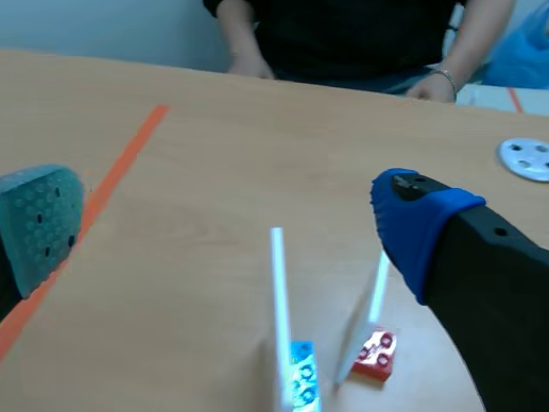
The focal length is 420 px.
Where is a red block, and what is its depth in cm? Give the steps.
Pixel: (374, 361)
Edges: (369, 376), (390, 332)
Span in pixels = √((390 - 369)² + (376 - 332)²) = 49 px
Physical span ≈ 3.8 cm
Depth = focal length · physical span / span in pixels = 420 · 3.8 / 49 = 32.6 cm
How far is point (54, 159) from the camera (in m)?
0.497
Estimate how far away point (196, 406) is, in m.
0.313
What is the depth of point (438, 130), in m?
0.544
